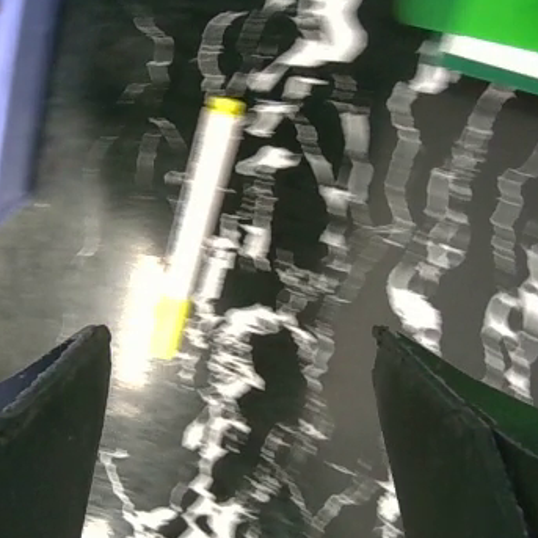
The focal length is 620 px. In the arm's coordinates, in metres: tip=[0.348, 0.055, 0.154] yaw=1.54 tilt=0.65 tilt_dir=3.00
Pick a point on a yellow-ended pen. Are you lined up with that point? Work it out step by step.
Yellow-ended pen: at (218, 129)
Spot straight below the gripper: (215, 236)
Error right in the picture ≈ 0.003 m
Error up in the picture ≈ 0.048 m
Picture right, in the arm's axes = (cos(yaw), sin(yaw)) = (cos(1.54), sin(1.54)) = (0.031, 1.000)
Picture up, in the arm's axes = (-sin(yaw), cos(yaw)) = (-1.000, 0.031)
Move = error right × picture right + error up × picture up = 0.003 × (0.031, 1.000) + 0.048 × (-1.000, 0.031) = (-0.048, 0.004) m
Goal = tip + move = (0.348, 0.055) + (-0.048, 0.004) = (0.300, 0.059) m
Distance to move = √((-0.048)² + 0.004²) = 0.048 m
Lined up (within 0.02 m)? 0.048 ≥ 0.02, so no
